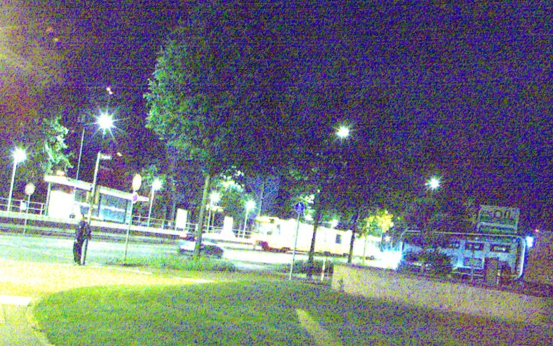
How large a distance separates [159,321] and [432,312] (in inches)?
131

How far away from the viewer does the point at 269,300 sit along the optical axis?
307 inches

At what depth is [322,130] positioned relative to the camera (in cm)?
3795

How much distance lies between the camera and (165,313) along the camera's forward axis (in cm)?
734

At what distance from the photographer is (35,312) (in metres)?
7.74

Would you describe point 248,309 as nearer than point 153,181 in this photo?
Yes

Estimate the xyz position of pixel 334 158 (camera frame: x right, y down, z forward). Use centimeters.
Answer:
(340, -76, 3649)

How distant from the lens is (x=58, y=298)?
9004mm

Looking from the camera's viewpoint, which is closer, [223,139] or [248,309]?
[248,309]

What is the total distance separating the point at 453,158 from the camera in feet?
208

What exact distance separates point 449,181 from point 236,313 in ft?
191

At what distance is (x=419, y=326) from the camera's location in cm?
669

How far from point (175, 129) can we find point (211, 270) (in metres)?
5.84

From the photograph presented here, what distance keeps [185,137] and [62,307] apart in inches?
697

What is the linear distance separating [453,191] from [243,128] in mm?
46086

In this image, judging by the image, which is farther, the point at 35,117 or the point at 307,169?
the point at 35,117

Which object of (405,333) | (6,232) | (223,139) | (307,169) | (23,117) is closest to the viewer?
(405,333)

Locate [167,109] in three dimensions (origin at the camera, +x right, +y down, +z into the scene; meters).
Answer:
(-4.73, -2.62, 24.76)

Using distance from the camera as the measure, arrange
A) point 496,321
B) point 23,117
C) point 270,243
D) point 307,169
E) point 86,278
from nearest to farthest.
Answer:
point 496,321 < point 86,278 < point 307,169 < point 23,117 < point 270,243

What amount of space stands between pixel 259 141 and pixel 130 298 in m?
15.6

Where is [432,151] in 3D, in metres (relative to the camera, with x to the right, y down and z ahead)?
(15.54, -1.90, 62.43)

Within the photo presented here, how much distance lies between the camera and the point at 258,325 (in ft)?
21.8

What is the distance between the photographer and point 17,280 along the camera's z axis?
36.9 ft
